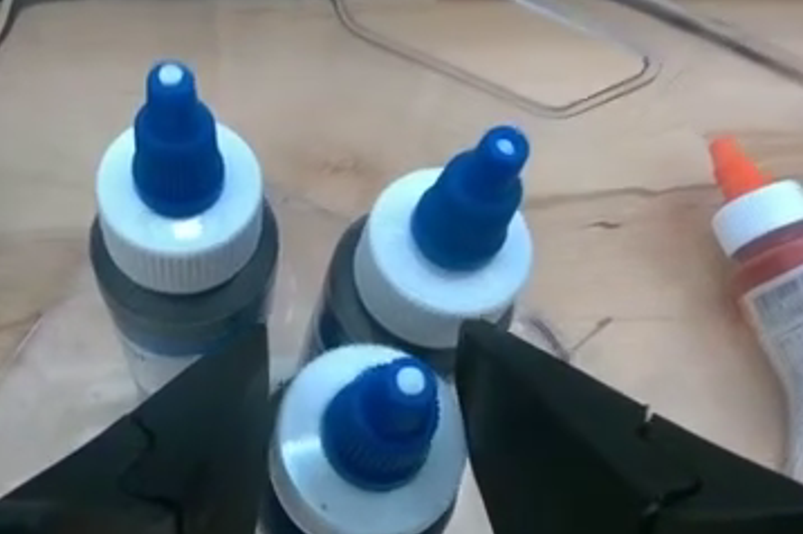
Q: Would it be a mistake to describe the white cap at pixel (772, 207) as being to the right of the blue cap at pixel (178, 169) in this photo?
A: No
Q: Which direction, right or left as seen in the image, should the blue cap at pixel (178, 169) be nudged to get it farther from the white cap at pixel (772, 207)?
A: Left
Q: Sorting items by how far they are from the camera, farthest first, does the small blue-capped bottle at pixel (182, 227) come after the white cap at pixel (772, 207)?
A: Yes
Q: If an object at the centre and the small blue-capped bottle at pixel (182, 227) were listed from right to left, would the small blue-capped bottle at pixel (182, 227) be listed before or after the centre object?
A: After
